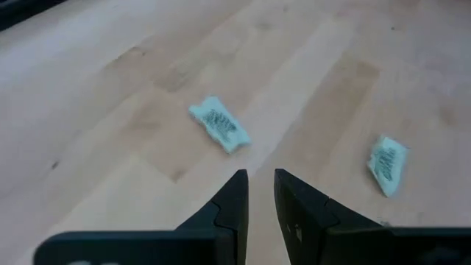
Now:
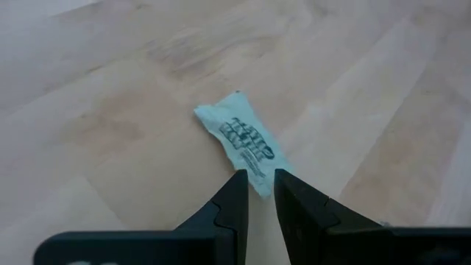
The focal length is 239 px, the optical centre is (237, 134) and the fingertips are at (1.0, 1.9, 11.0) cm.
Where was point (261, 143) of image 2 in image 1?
[228, 122]
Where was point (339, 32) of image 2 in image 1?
[277, 40]
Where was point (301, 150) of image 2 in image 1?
[252, 123]
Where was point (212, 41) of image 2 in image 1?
[193, 65]
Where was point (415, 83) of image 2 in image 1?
[333, 65]
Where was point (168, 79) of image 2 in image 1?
[169, 94]
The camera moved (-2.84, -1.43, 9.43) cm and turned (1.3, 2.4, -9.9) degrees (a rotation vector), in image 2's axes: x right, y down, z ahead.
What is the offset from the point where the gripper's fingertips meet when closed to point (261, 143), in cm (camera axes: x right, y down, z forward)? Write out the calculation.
Match in image 1: (228, 122)
Lens distortion: small
With the camera's turn undone = (228, 122) rotated by (-1.3, -2.4, 9.9) degrees = (220, 125)
Parallax in x = 220 - 261 = -41 px
Pixels from centre = 220 - 237 = -17 px
Depth = (focal length * move right - pixels from centre * move ahead) / parallax = (239 * (-2.84) - (-17) * 9.43) / (-41) = (-678.76 - (-160.31)) / (-41) = -518.45 / (-41) = 12.6 cm
Right of the camera = (x - centre x) * depth / focal length = (261 - 237) * 12.6 / 239 = 1.3 cm
Down from the camera = (y - centre y) * depth / focal length = (143 - 134) * 12.6 / 239 = 0.5 cm
From the fingertips = (right, down, depth) - fingertips = (1.3, 0.5, 12.6) - (1.0, 1.9, 11.0) = (0.3, -1.4, 1.6) cm
Between the fingers? no
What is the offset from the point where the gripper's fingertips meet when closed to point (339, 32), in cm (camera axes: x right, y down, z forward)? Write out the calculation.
Match in image 1: (277, 40)
Lens distortion: small
With the camera's turn undone = (277, 40) rotated by (-1.3, -2.4, 9.9) degrees = (281, 54)
Parallax in x = 281 - 339 = -58 px
Pixels from centre = 281 - 237 = 44 px
Depth = (focal length * move right - pixels from centre * move ahead) / parallax = (239 * (-2.84) - 44 * 9.43) / (-58) = (-678.76 - 414.92) / (-58) = -1093.68 / (-58) = 18.9 cm
Right of the camera = (x - centre x) * depth / focal length = (339 - 237) * 18.9 / 239 = 8.1 cm
Down from the camera = (y - centre y) * depth / focal length = (32 - 134) * 18.9 / 239 = -8.1 cm
From the fingertips = (right, down, depth) - fingertips = (8.1, -8.1, 18.9) - (1.0, 1.9, 11.0) = (7.1, -10.0, 7.9) cm
Between the fingers? no
